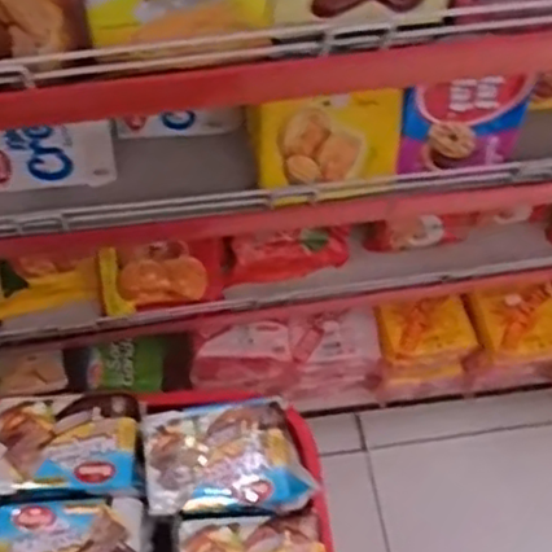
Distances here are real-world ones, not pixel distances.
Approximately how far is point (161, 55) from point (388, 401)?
2.658ft

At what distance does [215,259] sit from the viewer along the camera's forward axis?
0.950 m

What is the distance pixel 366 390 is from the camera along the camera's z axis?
3.968 feet

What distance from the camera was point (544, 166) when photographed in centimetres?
78.3

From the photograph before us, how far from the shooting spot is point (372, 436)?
135.1cm

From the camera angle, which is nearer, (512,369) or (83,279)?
(83,279)

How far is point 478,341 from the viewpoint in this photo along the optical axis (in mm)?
1174

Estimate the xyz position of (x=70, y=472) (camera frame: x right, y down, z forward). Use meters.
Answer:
(-0.162, 0.155, 0.663)

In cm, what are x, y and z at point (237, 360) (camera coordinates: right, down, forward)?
(-4.9, 10.6, 106.4)

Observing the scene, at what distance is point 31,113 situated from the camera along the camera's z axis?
20.83 inches

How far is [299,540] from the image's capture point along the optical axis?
0.670m

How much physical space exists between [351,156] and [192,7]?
0.293m

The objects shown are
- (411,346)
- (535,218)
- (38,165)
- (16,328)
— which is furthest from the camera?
(411,346)

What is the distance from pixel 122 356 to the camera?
111.2 centimetres

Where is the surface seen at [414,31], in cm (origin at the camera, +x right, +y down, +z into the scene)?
(8.8, -15.6, 53.2)

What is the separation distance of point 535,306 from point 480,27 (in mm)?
707

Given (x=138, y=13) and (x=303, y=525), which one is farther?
(x=303, y=525)

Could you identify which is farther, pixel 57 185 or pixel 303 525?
pixel 57 185

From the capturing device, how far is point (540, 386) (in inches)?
50.53

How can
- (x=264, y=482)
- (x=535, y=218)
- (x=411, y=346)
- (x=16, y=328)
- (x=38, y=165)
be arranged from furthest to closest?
(x=411, y=346) → (x=535, y=218) → (x=16, y=328) → (x=38, y=165) → (x=264, y=482)

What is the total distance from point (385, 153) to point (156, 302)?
0.339 m

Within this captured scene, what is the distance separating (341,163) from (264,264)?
0.873 feet

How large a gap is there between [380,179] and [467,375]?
54.6 centimetres
